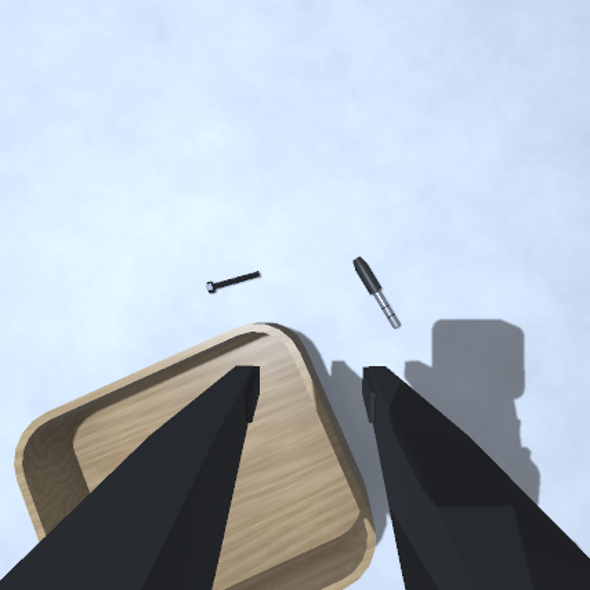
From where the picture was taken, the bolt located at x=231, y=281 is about 0.328 m away.
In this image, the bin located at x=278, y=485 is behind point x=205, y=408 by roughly 0.205 m.
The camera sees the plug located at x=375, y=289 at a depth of 0.315 m.
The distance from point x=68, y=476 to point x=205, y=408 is 0.258 m.
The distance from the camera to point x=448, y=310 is 0.320 m.
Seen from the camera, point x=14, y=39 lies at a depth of 0.357 m.
